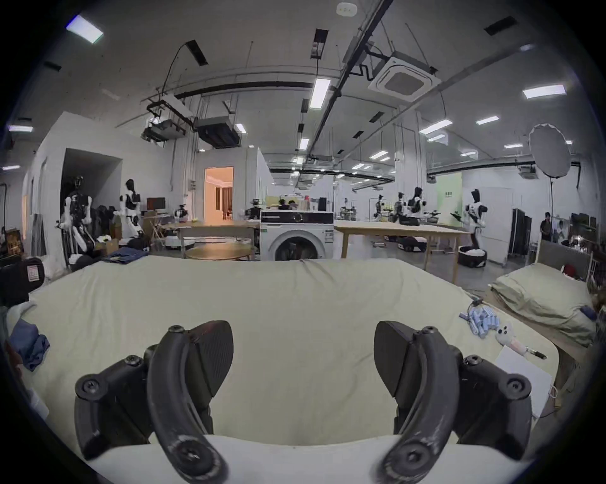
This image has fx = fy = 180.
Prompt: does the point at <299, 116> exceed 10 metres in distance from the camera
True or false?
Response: false

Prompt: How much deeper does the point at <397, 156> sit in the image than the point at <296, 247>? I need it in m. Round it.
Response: 4.4 metres

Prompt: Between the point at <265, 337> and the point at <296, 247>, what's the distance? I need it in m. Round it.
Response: 1.1 metres

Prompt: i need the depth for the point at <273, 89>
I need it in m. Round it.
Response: 4.8 metres

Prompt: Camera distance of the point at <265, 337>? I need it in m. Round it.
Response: 0.4 metres

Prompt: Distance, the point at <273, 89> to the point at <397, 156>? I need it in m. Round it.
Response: 5.2 metres

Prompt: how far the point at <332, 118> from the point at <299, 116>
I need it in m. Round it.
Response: 1.5 metres

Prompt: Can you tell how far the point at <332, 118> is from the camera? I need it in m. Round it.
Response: 6.9 metres

